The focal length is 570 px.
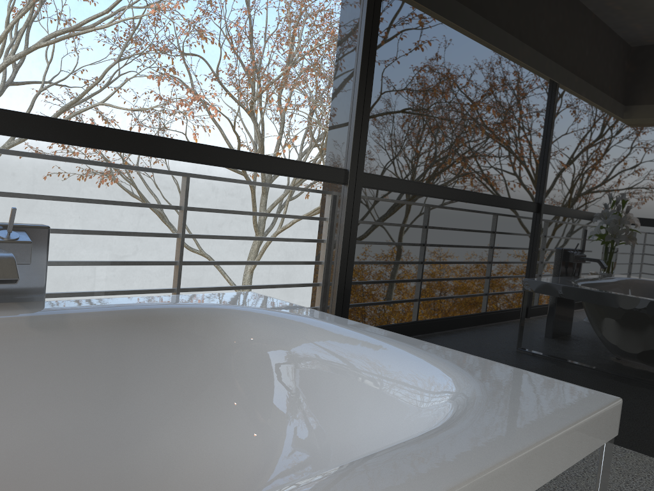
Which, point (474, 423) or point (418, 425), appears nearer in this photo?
point (474, 423)

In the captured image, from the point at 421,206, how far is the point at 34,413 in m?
2.14

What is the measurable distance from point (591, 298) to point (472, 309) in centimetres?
57

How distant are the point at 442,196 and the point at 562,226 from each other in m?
0.64

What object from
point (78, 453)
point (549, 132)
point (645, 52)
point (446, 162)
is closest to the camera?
point (78, 453)

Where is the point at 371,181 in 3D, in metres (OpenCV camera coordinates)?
(0.26, -0.34, 3.29)

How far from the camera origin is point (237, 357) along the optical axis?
1.72 metres

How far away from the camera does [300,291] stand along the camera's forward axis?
511cm

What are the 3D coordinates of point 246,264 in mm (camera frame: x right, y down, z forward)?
(-931, 282, 6526)

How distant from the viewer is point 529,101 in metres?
2.64

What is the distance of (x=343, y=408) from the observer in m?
1.53

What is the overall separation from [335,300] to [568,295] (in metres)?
1.35

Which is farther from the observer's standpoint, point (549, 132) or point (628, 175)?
point (549, 132)

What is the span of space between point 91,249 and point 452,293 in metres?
2.38

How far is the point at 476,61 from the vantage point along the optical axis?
2834mm

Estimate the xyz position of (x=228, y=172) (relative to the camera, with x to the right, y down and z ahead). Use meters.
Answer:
(-0.80, -0.54, 4.57)

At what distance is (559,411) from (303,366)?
75 cm

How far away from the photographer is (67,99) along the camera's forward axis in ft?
12.3

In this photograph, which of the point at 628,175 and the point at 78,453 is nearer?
the point at 78,453

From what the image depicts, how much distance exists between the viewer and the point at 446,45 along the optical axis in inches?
117

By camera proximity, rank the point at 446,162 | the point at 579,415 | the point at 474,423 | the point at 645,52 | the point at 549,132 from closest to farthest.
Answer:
the point at 474,423 < the point at 579,415 < the point at 645,52 < the point at 549,132 < the point at 446,162

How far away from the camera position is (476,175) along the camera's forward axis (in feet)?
9.25

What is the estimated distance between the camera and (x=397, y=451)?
2.77 ft
